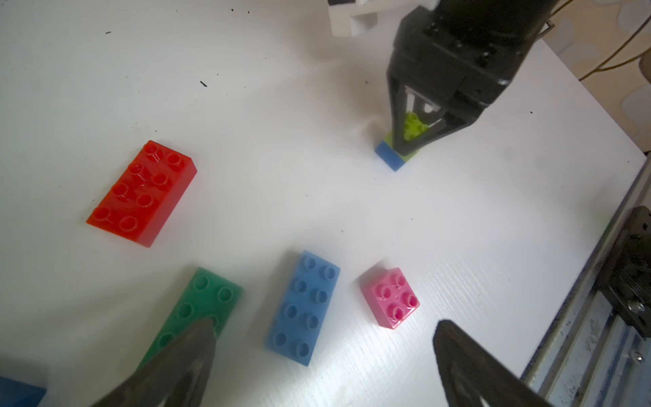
what is distance of the dark-blue brick near <389, 158> to the camera
I need it in metres.
0.233 metres
From the camera, how far is point <361, 166>? I need it in metres.
0.229 metres
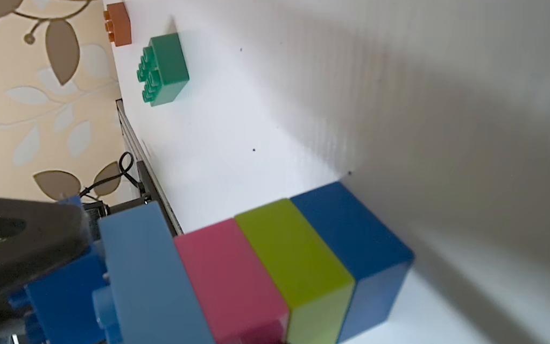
what is distance of point <112, 292> to the camera
I need it in metres.
0.084 metres
From the camera, how far is the pink block near <260, 283>? I need it in metres.
0.092 metres
